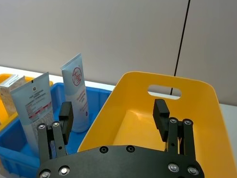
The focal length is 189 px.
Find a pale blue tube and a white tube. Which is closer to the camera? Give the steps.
Pale blue tube: at (35, 111), depth ~ 30.5 cm
White tube: at (75, 92), depth ~ 38.0 cm
Comparison: 30.5 < 38.0
Closer to the camera: pale blue tube
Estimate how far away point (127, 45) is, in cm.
53.8
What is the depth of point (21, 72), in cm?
71.1
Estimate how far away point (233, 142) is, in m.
0.420
